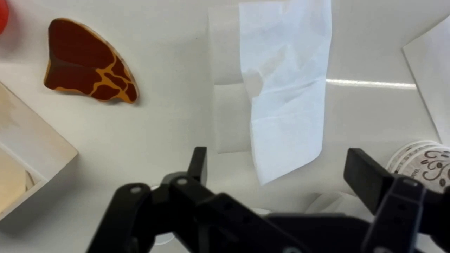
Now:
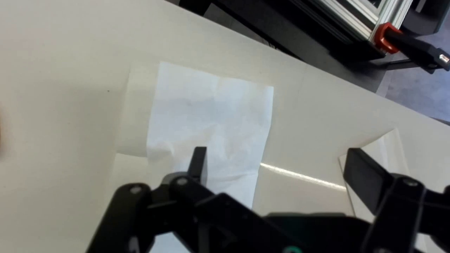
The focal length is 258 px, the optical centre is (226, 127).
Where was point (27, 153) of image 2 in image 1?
[158, 97]
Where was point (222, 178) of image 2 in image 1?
[297, 86]
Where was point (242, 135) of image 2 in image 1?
[309, 48]
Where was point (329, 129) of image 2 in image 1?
[391, 22]
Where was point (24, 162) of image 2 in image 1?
[158, 104]
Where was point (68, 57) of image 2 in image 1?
[164, 20]
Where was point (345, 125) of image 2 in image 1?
[407, 14]
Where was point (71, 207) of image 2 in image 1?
[195, 129]
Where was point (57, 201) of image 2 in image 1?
[185, 126]
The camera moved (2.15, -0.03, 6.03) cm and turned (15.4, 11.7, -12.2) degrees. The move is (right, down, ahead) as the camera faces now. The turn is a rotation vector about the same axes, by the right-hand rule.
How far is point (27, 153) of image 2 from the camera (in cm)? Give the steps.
Same point in image 1: (158, 97)
Lens distortion: small
With the camera's turn undone = (158, 97) rotated by (-15.4, -11.7, 12.2) degrees = (99, 146)
Parallax in x = 99 - 27 = 72 px
Pixels from centre = 99 - 226 = -127 px
Depth = (focal length * move right - pixels from centre * move ahead) / parallax = (258 * 2.15 - (-127) * 6.03) / 72 = (554.7 - (-765.81)) / 72 = 1320.51 / 72 = 18.3 cm
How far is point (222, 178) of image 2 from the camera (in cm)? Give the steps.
Same point in image 1: (297, 86)
Lens distortion: small
With the camera's turn undone = (297, 86) rotated by (-15.4, -11.7, 12.2) degrees = (242, 166)
Parallax in x = 242 - 222 = 20 px
Pixels from centre = 242 - 226 = 16 px
Depth = (focal length * move right - pixels from centre * move ahead) / parallax = (258 * 2.15 - 16 * 6.03) / 20 = (554.7 - 96.48) / 20 = 458.22 / 20 = 22.9 cm
